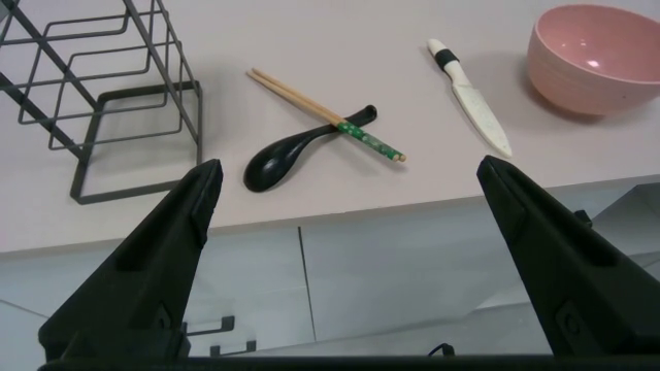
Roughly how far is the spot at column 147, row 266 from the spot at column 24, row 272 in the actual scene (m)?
0.378 m.
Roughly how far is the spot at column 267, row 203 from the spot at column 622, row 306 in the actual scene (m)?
0.259 m.
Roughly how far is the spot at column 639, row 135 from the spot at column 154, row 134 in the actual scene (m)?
0.519 m.
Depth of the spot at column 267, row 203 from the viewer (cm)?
29.9 cm.
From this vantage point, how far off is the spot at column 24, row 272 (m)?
0.339 m.
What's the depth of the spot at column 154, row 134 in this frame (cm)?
34.6 cm.
